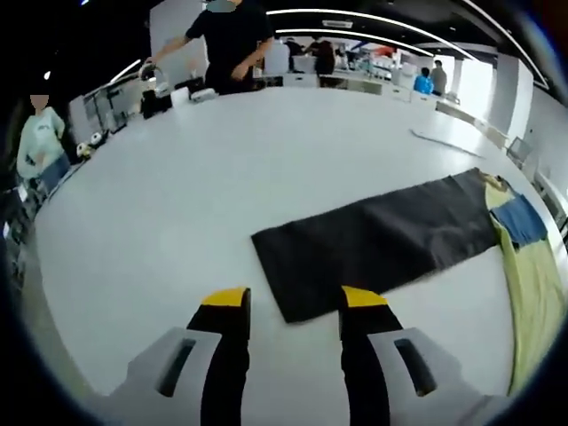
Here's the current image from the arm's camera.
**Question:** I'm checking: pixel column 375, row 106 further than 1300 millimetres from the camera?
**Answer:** No

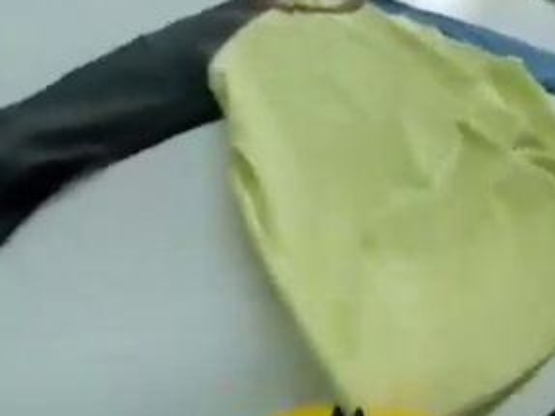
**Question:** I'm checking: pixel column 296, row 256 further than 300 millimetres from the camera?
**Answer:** No

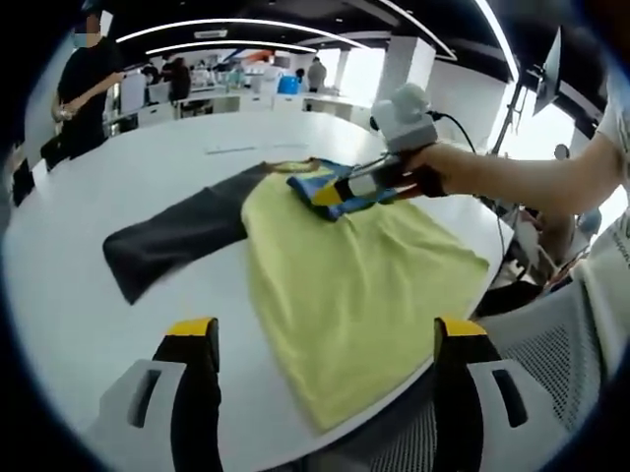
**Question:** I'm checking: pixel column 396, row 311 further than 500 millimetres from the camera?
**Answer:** No

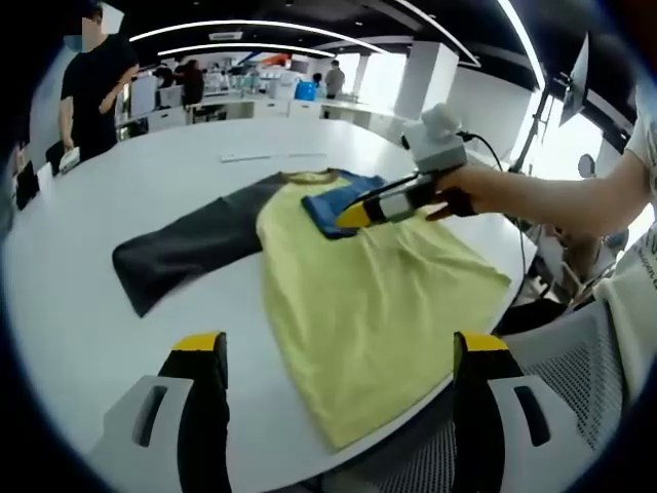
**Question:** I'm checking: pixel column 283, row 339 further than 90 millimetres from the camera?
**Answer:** Yes

